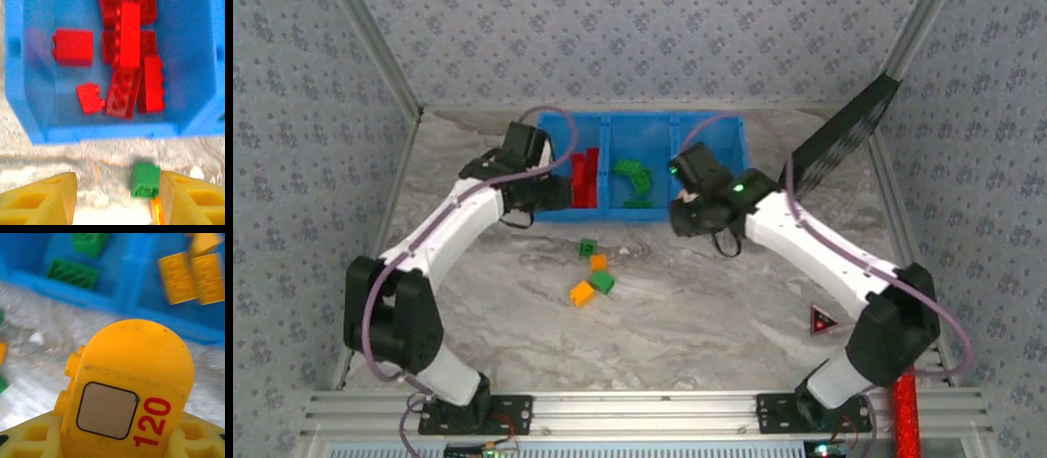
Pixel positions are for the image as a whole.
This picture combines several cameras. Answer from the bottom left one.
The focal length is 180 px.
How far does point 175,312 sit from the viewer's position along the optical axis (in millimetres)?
258

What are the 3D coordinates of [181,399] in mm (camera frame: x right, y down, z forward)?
(24, 19, 64)

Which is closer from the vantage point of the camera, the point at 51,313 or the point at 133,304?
the point at 133,304

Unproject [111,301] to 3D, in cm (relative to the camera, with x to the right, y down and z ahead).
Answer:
(-0.1, -5.0, 20.8)

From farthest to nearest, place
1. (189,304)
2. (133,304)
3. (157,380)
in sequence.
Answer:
(189,304), (133,304), (157,380)

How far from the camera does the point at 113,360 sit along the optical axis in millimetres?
64

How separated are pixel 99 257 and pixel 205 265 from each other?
0.475 ft

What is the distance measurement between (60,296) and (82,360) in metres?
0.179

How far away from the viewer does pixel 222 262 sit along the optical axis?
260mm

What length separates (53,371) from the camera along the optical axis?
0.261m

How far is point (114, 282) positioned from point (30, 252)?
117 millimetres

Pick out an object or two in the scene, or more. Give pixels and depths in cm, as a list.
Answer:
- yellow-orange round-topped plastic brick (129,364): 6.4 cm

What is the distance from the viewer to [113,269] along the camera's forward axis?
264mm

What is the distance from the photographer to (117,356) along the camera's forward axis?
0.064m

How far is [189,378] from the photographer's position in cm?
6.4

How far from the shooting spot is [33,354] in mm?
264

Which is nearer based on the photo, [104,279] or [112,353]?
[112,353]
